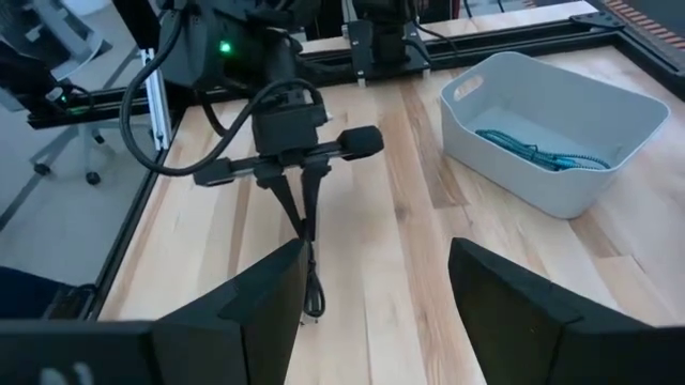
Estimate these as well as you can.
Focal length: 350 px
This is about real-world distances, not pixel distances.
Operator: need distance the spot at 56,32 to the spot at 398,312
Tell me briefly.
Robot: 203.0 cm
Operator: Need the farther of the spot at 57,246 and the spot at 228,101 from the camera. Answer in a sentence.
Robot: The more distant is the spot at 57,246.
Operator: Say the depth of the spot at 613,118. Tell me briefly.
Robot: Looks like 37.8 cm.
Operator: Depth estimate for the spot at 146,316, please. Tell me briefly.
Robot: Maybe 34.8 cm.
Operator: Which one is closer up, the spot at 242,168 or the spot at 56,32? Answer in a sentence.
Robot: The spot at 242,168 is nearer.
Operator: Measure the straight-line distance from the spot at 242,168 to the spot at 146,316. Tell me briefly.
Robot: approx 18.1 cm
